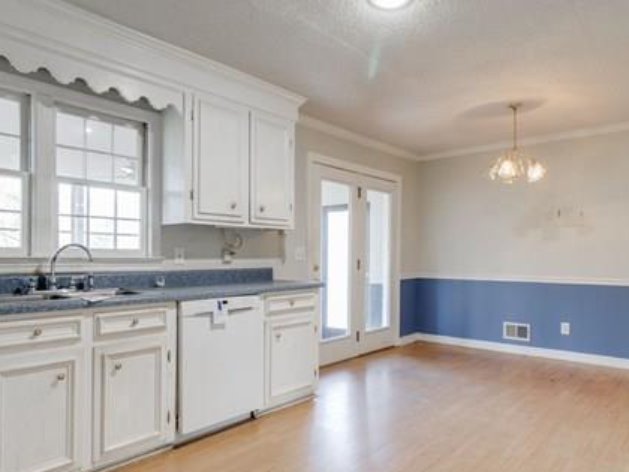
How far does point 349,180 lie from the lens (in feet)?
17.1

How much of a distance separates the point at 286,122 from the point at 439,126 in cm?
174

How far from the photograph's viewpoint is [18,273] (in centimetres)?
274

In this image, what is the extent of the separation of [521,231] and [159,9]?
4.25 meters

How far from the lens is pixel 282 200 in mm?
3931

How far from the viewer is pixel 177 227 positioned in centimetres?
354

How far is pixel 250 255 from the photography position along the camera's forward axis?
4110mm

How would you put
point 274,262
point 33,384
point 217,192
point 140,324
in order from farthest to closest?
point 274,262, point 217,192, point 140,324, point 33,384

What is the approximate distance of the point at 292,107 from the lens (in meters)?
4.04

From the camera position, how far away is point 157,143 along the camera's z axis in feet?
11.4

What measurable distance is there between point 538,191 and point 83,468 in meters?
4.86

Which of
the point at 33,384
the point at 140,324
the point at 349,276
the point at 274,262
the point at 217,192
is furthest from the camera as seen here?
the point at 349,276

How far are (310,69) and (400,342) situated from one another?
140 inches

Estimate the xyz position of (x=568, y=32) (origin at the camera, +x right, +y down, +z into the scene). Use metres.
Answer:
(1.47, -1.17, 2.85)

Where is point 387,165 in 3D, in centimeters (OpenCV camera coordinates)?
(85, -81, 574)

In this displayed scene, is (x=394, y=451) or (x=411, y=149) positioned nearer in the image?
(x=394, y=451)

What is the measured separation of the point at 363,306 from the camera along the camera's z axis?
5419mm

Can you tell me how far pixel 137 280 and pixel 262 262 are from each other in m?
1.22

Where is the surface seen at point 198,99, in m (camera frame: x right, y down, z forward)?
(-0.77, -0.91, 3.38)

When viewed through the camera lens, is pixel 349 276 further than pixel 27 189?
Yes

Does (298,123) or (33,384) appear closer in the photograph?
(33,384)

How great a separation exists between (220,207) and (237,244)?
0.55 meters

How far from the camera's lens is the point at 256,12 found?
2.74 meters
